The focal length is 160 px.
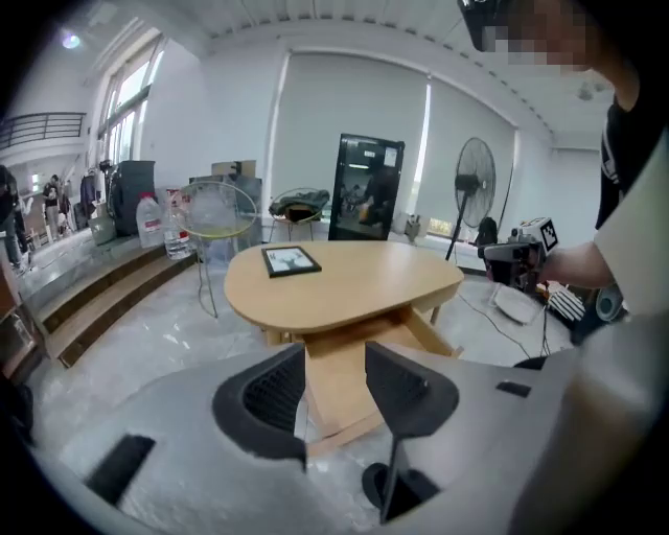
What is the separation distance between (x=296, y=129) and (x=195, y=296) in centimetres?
195.8

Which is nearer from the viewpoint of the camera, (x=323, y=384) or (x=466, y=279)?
(x=323, y=384)

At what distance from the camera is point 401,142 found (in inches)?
29.80

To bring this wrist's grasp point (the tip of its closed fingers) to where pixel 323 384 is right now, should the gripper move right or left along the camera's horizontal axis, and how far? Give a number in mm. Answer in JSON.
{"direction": "left", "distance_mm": 30}

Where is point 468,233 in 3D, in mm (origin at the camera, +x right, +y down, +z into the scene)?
(1995, -464, 1906)

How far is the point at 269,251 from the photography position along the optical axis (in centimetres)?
54.4

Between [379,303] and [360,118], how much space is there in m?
2.071

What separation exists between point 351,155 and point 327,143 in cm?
104.0

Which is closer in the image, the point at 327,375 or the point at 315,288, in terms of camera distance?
the point at 327,375

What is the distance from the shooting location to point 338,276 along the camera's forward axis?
47.3cm

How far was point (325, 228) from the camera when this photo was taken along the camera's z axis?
1712 mm

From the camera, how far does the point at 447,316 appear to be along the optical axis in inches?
41.55

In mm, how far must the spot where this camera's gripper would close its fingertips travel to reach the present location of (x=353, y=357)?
288

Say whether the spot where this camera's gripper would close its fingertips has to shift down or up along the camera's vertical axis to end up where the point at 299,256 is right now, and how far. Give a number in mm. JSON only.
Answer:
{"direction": "up", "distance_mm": 82}

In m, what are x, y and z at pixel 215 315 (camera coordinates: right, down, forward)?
(-0.711, 0.303, 0.791)

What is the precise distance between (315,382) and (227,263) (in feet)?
4.863

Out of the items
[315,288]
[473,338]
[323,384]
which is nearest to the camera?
[323,384]

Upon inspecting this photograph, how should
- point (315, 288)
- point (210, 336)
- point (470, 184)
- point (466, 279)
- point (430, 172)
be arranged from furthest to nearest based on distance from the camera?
point (466, 279) > point (430, 172) > point (470, 184) > point (210, 336) > point (315, 288)

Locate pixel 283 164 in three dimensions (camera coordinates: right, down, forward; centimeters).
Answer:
(-59.1, -117.1, 161.4)

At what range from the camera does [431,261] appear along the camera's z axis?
73.8cm

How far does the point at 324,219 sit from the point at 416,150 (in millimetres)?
1427

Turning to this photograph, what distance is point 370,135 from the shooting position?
1494 mm

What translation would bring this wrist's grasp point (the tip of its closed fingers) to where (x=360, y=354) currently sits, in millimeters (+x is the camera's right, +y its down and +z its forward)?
(54, 166, 239)

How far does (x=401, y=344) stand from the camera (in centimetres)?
39.1

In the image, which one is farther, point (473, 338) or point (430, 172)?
point (430, 172)

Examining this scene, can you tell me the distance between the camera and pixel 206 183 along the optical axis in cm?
102.6

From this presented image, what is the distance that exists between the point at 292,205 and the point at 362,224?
0.732 meters
